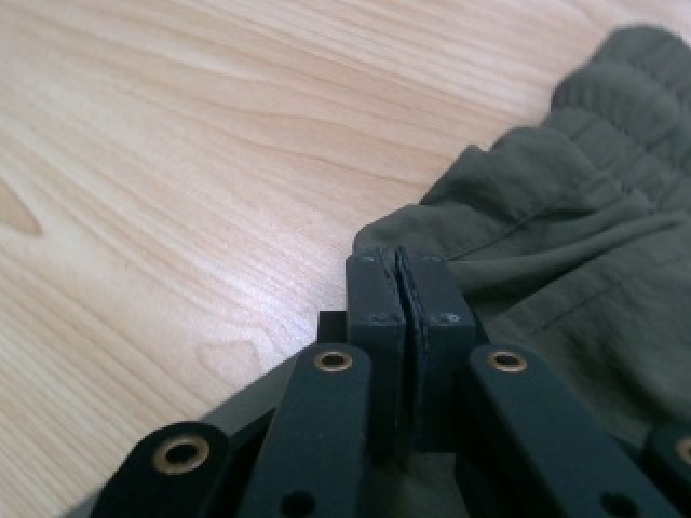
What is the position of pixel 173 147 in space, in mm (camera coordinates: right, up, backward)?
(-55, 36, -152)

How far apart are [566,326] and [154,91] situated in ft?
0.50

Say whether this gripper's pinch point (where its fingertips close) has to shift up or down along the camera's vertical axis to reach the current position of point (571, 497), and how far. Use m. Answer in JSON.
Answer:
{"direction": "down", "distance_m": 0.018}

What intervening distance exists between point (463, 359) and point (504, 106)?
10.1cm

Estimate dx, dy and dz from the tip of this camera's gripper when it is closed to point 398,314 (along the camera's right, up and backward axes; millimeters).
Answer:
(-2, -3, 34)

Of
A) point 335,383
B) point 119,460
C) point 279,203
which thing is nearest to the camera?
point 335,383

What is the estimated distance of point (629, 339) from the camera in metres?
0.09

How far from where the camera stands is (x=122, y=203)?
0.14 m

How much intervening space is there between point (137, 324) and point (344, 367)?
7.5 cm

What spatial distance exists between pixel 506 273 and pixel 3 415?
12.2 centimetres

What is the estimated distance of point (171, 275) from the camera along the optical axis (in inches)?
5.05

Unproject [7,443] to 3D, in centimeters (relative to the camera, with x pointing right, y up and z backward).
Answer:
(-7.9, -4.3, -11.0)

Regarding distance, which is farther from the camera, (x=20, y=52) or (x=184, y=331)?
(x=20, y=52)

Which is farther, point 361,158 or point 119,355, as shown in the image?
point 361,158

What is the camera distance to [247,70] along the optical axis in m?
0.17

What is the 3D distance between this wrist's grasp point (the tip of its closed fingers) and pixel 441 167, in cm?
4.5

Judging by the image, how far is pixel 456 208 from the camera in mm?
112

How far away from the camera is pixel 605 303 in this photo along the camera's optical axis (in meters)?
0.09

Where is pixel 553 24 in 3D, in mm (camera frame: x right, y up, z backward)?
(74, 83, -164)

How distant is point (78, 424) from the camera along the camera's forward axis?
0.362 feet

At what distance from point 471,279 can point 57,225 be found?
121 millimetres

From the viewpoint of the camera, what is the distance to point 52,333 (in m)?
0.12

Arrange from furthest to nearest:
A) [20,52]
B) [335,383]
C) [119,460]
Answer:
[20,52] > [119,460] > [335,383]

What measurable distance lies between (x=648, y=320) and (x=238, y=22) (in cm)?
17.1

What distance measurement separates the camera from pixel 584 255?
9.7cm

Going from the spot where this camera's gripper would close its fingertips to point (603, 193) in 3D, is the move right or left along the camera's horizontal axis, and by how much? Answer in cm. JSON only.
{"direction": "right", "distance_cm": 4.9}

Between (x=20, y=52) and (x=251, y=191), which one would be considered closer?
(x=251, y=191)
